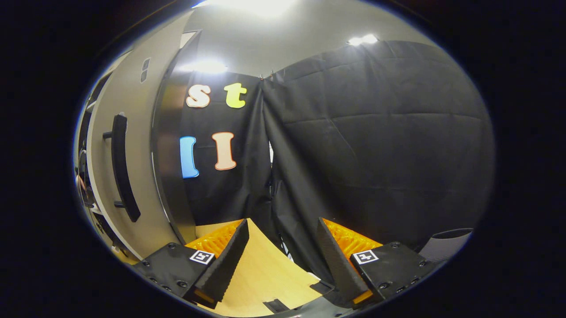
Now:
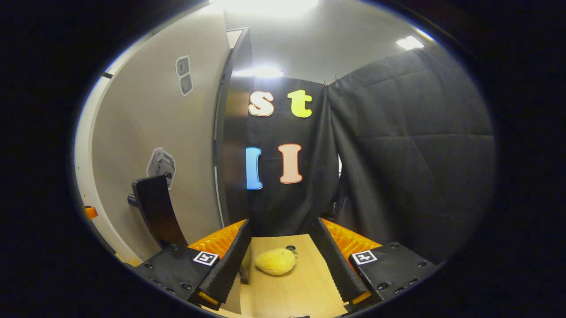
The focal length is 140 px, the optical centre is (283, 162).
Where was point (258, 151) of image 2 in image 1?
[193, 139]
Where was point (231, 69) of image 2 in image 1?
[174, 65]
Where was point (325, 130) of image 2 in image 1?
[257, 119]
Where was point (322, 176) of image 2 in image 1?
[255, 162]
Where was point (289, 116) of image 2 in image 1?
[224, 107]
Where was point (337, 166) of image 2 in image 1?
[268, 151]
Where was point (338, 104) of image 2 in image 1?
[270, 95]
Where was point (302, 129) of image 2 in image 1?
[235, 118]
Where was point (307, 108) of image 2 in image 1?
[241, 99]
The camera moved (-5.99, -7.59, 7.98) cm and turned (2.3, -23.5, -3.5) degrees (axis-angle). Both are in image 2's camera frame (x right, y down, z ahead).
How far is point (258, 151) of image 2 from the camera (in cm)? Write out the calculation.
Same point in image 1: (193, 139)
Lens distortion: too large to triangulate
Depth ≈ 89.2 cm
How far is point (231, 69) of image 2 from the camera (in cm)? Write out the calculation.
Same point in image 1: (174, 65)
Lens distortion: too large to triangulate
Depth ≈ 23.8 cm
